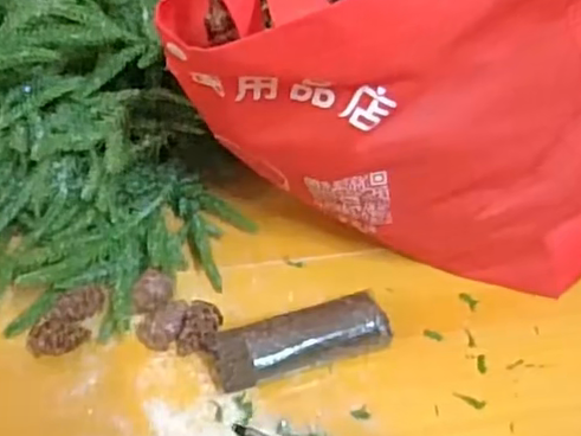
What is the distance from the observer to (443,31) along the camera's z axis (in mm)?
370

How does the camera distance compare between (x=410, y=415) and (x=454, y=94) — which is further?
(x=410, y=415)

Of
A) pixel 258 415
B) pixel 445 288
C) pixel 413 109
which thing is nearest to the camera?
pixel 413 109

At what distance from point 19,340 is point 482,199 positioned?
0.304m

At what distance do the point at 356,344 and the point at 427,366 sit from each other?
5.1cm

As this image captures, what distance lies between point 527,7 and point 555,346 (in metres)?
0.222

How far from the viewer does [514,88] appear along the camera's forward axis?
41.9cm

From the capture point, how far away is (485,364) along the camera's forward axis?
18.49 inches

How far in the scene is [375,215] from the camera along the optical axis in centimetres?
45.3

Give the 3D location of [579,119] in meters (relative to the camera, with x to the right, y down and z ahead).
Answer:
(0.180, -0.062, 0.457)

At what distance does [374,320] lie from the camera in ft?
1.479

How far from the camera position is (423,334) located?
1.576ft

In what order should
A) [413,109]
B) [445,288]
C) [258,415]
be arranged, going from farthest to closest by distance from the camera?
[445,288] → [258,415] → [413,109]

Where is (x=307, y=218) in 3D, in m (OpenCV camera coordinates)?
(0.012, 0.000, 0.539)

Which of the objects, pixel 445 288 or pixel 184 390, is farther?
pixel 445 288

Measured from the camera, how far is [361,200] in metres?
0.445

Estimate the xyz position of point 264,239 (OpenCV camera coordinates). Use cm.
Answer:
(-1.9, 1.6, 51.9)

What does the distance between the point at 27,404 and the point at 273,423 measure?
15.0cm

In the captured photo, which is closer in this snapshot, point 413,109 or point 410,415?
point 413,109

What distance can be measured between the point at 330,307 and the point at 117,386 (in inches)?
5.53

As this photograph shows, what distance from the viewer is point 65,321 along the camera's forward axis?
1.493ft

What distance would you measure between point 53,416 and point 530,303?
319mm

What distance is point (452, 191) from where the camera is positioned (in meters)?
0.438
